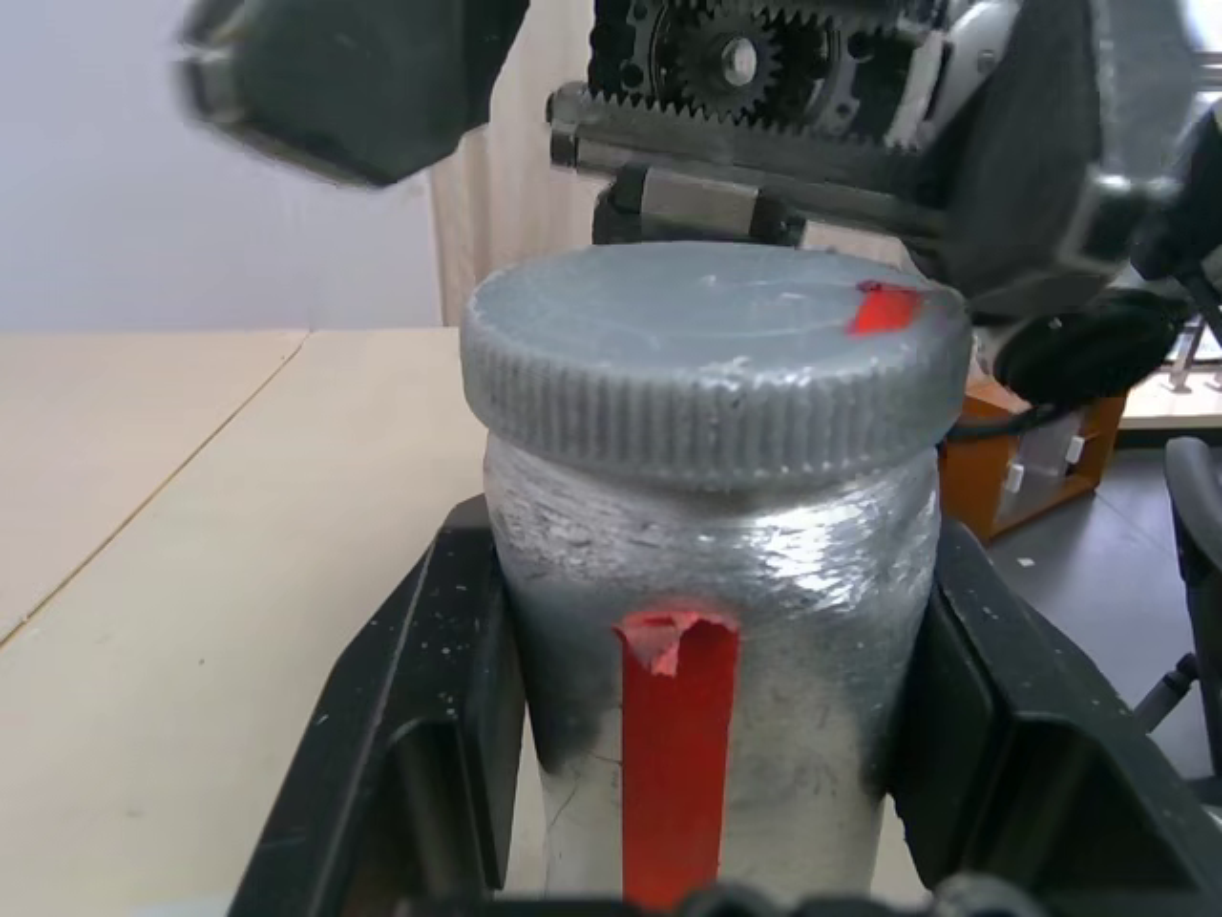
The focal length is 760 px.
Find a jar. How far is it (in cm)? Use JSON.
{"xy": [697, 631], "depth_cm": 6.0}
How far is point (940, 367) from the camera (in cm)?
5.9
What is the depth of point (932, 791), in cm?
7.0
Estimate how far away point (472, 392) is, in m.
0.065
